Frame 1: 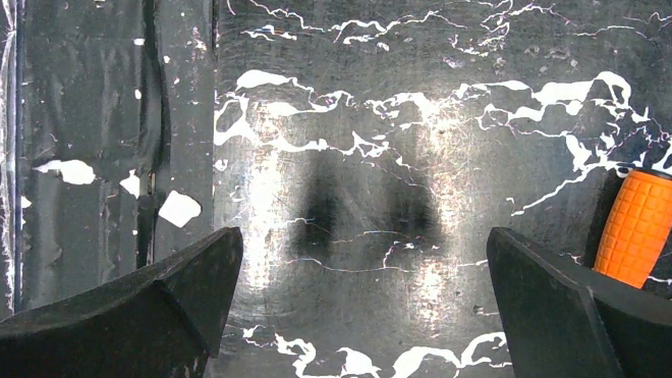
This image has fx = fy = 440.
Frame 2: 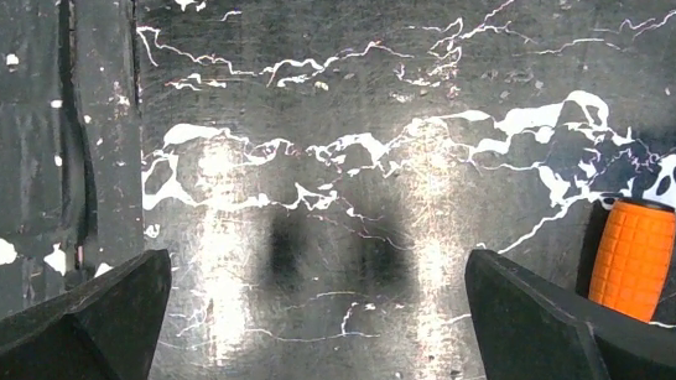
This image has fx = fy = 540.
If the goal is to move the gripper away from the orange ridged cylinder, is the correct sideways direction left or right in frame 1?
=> left
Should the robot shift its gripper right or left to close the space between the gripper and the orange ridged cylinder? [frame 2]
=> right
